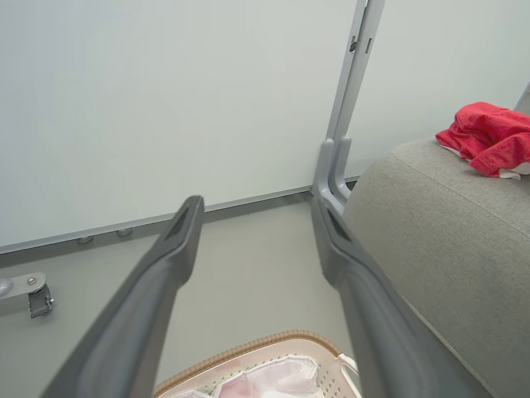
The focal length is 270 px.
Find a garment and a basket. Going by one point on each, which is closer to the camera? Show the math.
Garment: at (496, 137), depth ≈ 40.8 cm
Basket: at (201, 377), depth ≈ 34.9 cm
Depths: 34.9 < 40.8
Answer: basket
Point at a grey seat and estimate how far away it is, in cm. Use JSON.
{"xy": [483, 244], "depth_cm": 36.4}
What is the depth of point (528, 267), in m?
0.323
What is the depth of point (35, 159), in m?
0.490
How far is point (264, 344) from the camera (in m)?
0.374
